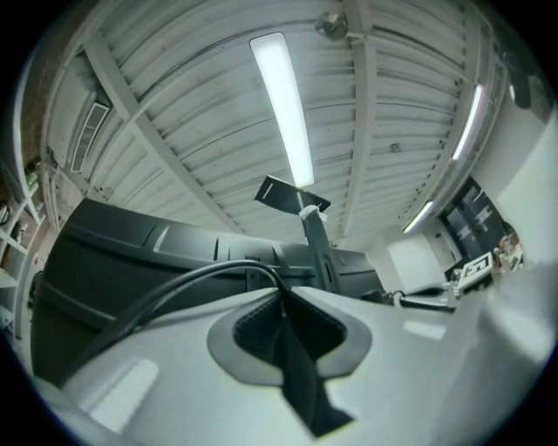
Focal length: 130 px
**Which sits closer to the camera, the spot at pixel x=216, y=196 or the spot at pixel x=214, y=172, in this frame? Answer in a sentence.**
It's the spot at pixel x=214, y=172.

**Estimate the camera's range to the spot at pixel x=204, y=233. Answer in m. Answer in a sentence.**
Its depth is about 0.29 metres.

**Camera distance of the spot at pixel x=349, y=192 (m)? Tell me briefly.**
1.84 metres or so.

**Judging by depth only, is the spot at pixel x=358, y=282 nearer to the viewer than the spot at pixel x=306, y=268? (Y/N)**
N.

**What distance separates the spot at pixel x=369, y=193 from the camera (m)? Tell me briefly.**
Maybe 2.03 metres.

